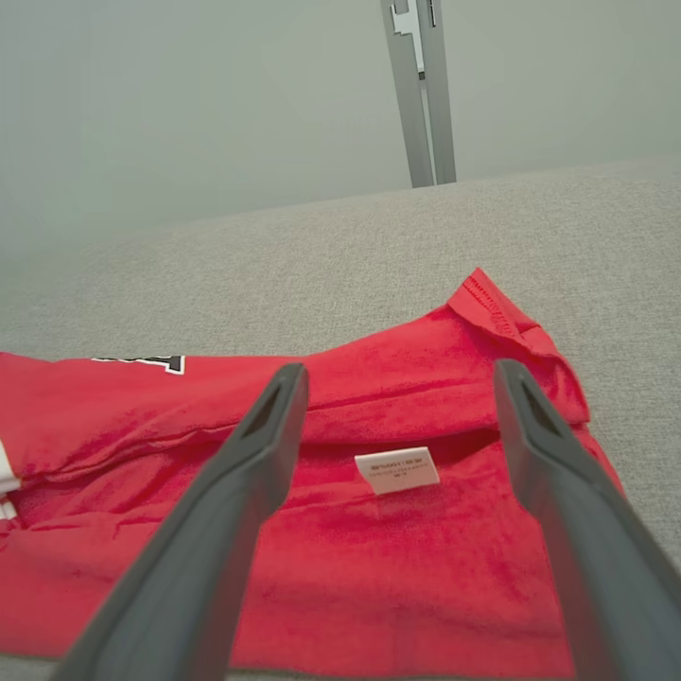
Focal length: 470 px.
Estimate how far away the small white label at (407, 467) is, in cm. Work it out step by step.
Actual size ≈ 2.6 cm
Edge pixels: (362, 476), (433, 462)
Size in the image = √((433 − 362)² + (476 − 462)²) = 72 px
Depth = focal length × actual size ÷ size in the image = 470 × 2.6 ÷ 72 = 17.0 cm
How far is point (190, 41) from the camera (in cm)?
66.1
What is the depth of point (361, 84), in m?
0.679
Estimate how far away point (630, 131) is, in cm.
67.5
